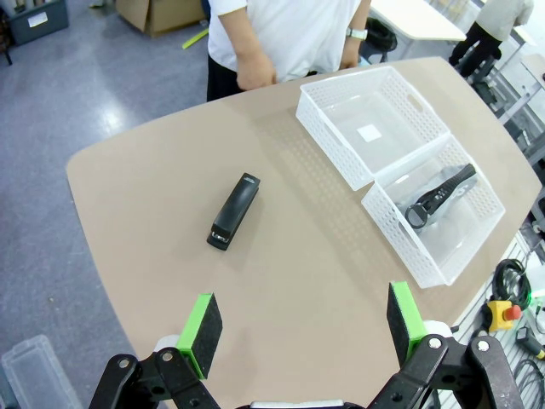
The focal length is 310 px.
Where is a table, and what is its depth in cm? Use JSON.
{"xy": [281, 281], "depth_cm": 44.6}
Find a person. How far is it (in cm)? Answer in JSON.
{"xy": [289, 35], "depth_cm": 64.0}
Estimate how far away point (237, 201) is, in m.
0.431
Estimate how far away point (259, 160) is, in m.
0.528
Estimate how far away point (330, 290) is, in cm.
45.7
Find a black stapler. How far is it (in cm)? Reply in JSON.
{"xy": [234, 211], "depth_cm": 42.0}
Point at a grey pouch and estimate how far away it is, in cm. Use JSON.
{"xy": [438, 195], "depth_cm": 48.1}
